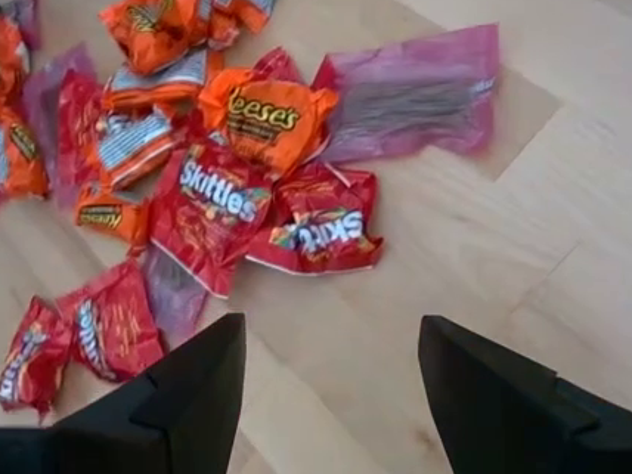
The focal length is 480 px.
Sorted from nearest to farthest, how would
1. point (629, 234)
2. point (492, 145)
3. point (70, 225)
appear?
point (629, 234) < point (492, 145) < point (70, 225)

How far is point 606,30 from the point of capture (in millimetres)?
229

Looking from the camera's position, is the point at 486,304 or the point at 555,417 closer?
the point at 555,417

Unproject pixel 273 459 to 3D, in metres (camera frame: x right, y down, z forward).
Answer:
(-0.023, 0.120, 0.252)

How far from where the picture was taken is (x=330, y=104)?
244mm

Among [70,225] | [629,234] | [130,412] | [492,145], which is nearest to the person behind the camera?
[130,412]

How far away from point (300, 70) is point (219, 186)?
0.278ft

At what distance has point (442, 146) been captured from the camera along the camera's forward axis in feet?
0.806

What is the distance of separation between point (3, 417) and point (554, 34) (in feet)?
1.347

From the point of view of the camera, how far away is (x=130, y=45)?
288 mm

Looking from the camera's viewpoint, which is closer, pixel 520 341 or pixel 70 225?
pixel 520 341

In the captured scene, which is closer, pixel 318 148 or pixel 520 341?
pixel 520 341

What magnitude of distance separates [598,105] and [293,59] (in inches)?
6.28

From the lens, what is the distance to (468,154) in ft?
0.792

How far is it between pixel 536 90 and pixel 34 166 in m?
0.313

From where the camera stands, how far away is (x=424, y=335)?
0.347 feet

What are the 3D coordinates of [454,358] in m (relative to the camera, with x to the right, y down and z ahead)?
(0.025, 0.022, 0.089)

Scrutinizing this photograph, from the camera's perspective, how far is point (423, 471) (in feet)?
0.747

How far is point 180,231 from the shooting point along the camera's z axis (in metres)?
0.271

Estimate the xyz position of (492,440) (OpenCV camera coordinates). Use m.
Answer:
(0.028, 0.032, 0.076)

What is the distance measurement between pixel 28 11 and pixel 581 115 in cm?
39.4

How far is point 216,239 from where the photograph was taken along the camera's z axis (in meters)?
0.259

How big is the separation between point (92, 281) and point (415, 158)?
0.705ft
